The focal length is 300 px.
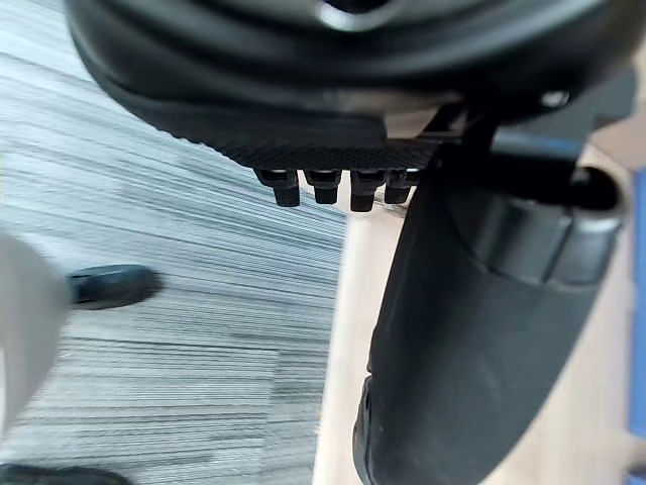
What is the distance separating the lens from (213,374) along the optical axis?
0.548 meters

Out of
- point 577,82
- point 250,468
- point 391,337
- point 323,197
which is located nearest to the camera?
point 577,82

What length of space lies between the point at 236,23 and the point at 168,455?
2.134ft

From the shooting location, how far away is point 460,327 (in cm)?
5.0

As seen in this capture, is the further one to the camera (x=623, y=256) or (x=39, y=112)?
(x=39, y=112)

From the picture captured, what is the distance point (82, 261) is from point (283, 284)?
0.330 meters

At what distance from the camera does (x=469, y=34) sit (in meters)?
0.036

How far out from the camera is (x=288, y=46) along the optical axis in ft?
0.127

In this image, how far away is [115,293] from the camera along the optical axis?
0.468m

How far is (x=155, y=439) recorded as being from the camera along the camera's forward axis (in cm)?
50.0

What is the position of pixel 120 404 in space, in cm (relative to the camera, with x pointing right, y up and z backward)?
(-34.6, -23.9, -48.2)

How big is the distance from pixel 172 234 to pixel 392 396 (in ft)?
1.864

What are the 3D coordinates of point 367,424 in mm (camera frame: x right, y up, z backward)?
(8, -42, -75)

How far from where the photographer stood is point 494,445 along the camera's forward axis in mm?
61

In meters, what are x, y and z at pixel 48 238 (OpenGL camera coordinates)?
(-0.441, 0.026, -0.461)

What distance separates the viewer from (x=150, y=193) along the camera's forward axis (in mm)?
528

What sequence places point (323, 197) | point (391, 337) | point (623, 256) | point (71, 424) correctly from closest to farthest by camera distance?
point (391, 337) < point (323, 197) < point (623, 256) < point (71, 424)

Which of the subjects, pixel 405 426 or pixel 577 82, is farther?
pixel 405 426

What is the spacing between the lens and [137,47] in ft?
0.136

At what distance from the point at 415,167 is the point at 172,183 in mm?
582

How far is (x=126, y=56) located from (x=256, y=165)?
1.73 inches

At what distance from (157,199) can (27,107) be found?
0.739 feet

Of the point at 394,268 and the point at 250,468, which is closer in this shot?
the point at 394,268
